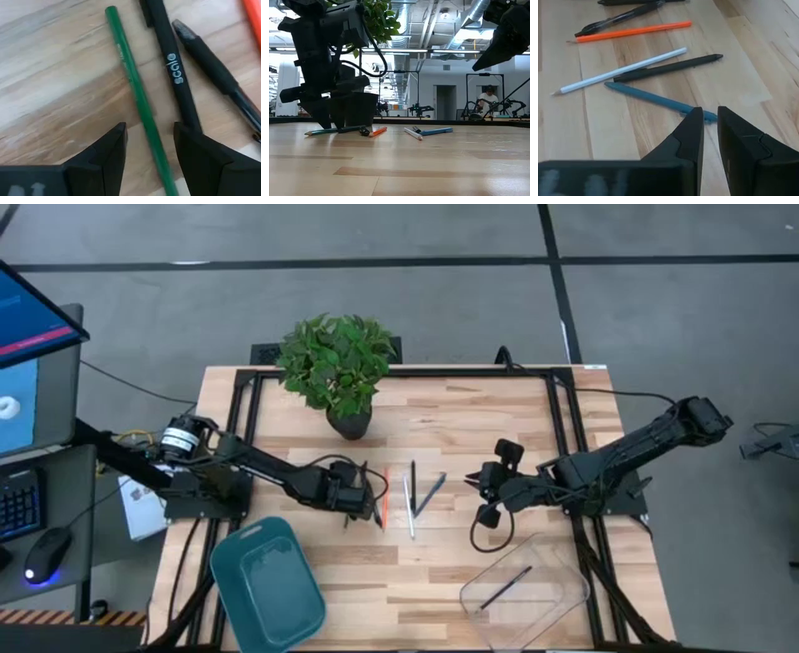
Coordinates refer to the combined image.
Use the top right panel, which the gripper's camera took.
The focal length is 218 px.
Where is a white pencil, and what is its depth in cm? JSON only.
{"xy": [618, 71], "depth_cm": 26.9}
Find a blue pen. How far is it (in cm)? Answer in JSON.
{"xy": [652, 98], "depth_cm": 25.3}
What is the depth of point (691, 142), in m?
0.067
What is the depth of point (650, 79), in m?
0.272
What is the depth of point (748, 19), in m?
0.356
